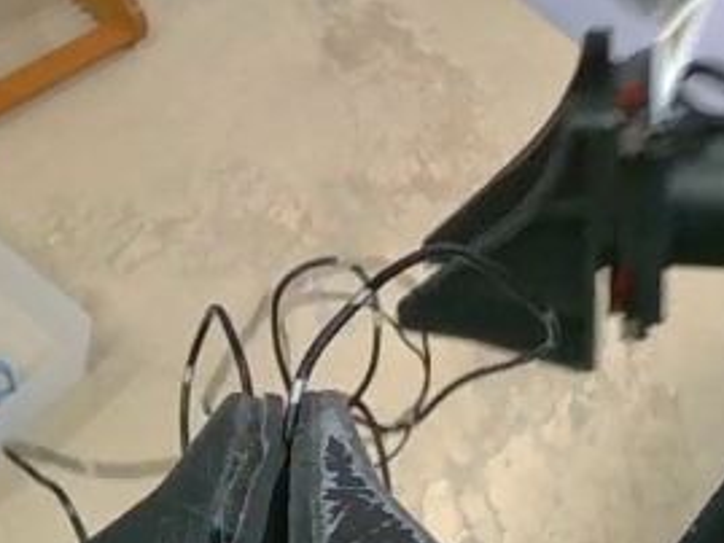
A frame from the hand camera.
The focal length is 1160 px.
1. the depth at the surface at [714, 181]? (Unit: mm)
Around 400 mm.
2. Identify the one closer to the camera: the surface at [230, 12] or the surface at [63, 286].
It looks like the surface at [63, 286] is nearer.
3. Report the depth value at the surface at [647, 272]. (Unit: mm)
Close to 412 mm.
4. How far is the surface at [273, 283] from where the picture was taken? (Unit: mm)
I'd say 746 mm.
5. Find the distance between the surface at [133, 84] and the camera. (Unit: mm)
Looks like 804 mm.
6. Tell me the distance from the camera to the surface at [701, 135]. (Unit: mm)
Roughly 406 mm from the viewpoint.
